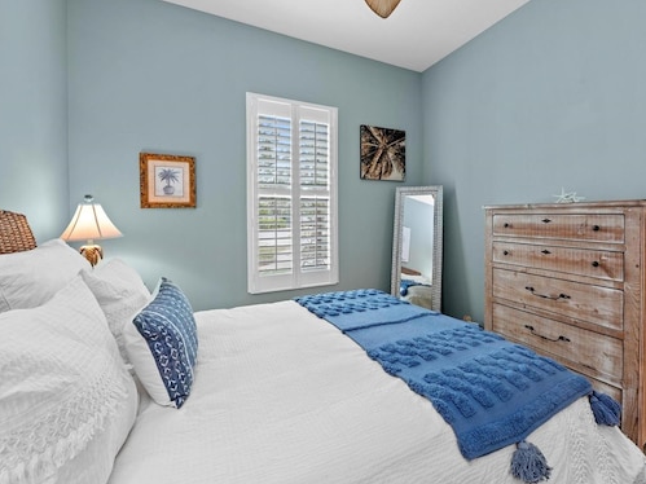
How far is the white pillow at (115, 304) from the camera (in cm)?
122.0
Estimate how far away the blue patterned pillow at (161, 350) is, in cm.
99.9
